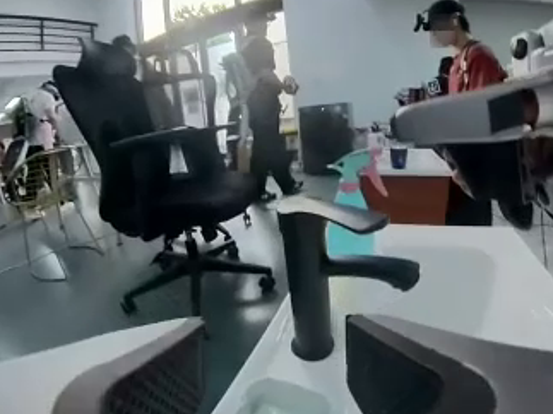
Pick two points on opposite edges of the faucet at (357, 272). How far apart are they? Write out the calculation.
Physical size: about 11.2 cm
Endpoints: (289, 280), (419, 266)
Size in the image = sqrt((419 - 289)^2 + (280 - 266)^2) = 131 px
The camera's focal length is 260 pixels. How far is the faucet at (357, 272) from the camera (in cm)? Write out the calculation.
Distance = focal length * physical size / size in the image = 260 * 11.2 / 131 = 22.2 cm
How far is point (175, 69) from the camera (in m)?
1.205
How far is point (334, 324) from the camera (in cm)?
28.9
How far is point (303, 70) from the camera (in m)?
3.393
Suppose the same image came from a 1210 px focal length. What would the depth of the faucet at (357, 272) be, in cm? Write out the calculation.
Distance = focal length * physical size / size in the image = 1210 * 11.2 / 131 = 103.5 cm
